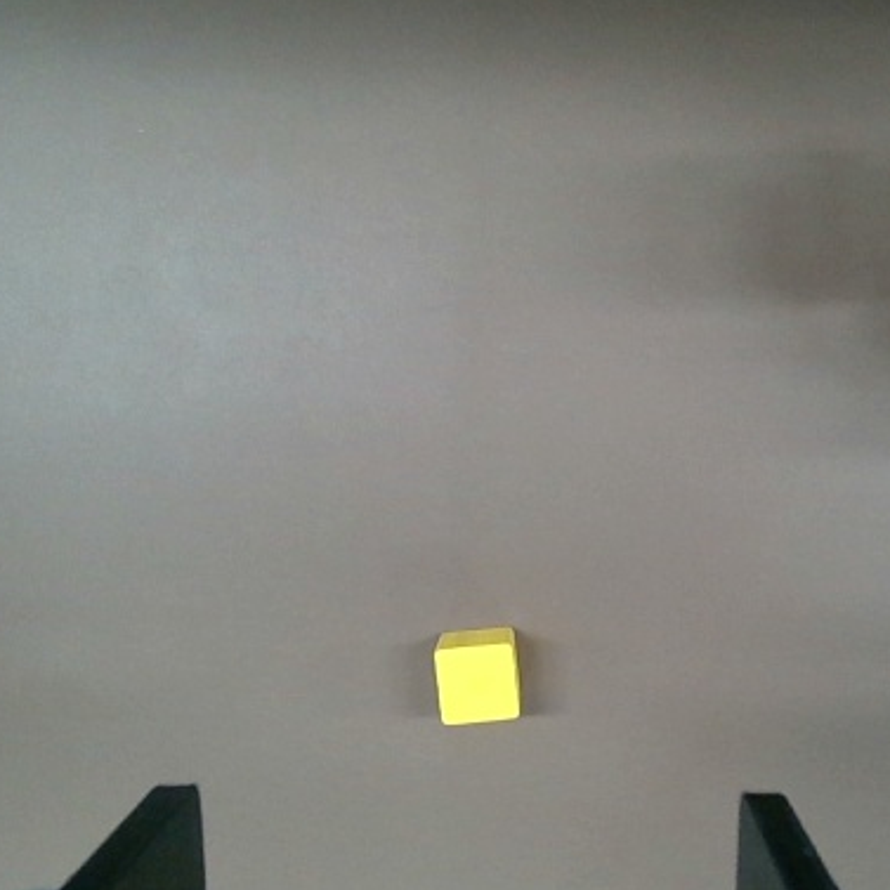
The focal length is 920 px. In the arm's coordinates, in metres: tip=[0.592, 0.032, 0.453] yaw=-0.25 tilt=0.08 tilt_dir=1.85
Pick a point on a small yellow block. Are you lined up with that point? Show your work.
Small yellow block: pixel (473, 662)
Where the gripper would land: (545, 540)
Error right in the picture ≈ -0.045 m
Error up in the picture ≈ -0.071 m
Picture right, in the arm's axes = (cos(yaw), sin(yaw)) = (cos(-0.25), sin(-0.25)) = (0.969, -0.247)
Picture up, in the arm's axes = (-sin(yaw), cos(yaw)) = (0.247, 0.969)
Move = error right * picture right + error up * picture up = -0.045 * (0.969, -0.247) + (-0.071) * (0.247, 0.969) = (-0.061, -0.058) m
Target = tip + move = (0.592, 0.032) + (-0.061, -0.058) = (0.531, -0.026) m
Length of the move = sqrt((-0.061)^2 + (-0.058)^2) = 0.084 m
Lined up (within 0.02 m)? 0.084 >= 0.02, so no
